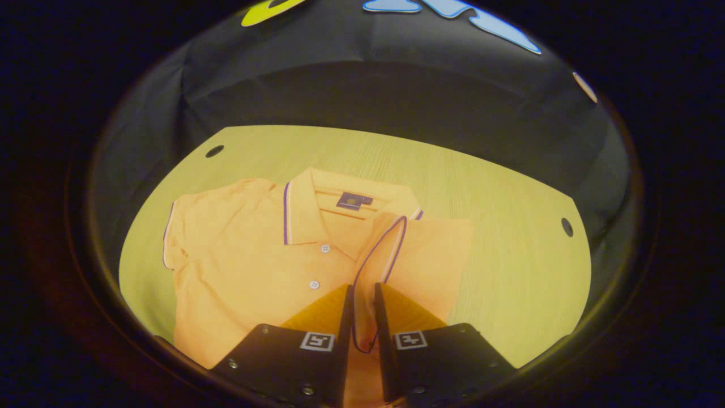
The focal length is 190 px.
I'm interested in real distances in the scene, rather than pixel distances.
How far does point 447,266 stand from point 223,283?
24.6 cm

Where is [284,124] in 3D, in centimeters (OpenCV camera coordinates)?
(-21.5, -25.9, 41.6)

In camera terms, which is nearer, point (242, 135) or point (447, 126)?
point (447, 126)

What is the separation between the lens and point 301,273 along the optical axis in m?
0.162

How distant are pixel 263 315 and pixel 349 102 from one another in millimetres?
429

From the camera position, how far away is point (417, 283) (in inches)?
6.19

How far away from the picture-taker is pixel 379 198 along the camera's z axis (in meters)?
0.232

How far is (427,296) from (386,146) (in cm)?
30.2

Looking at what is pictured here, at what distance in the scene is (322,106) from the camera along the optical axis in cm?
34.8

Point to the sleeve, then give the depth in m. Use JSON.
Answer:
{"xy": [390, 249], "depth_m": 0.174}

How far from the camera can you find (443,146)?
354 millimetres

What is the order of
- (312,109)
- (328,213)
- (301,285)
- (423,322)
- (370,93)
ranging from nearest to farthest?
1. (423,322)
2. (301,285)
3. (328,213)
4. (370,93)
5. (312,109)

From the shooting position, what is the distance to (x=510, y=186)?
0.281m

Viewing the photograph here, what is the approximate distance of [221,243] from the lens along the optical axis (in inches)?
6.75

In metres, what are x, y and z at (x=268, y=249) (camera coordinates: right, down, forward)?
(-0.103, 0.051, 0.175)

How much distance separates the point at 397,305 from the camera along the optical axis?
0.352 feet

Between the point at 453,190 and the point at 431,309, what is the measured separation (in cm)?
20.3

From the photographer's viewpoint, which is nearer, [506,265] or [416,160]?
[506,265]
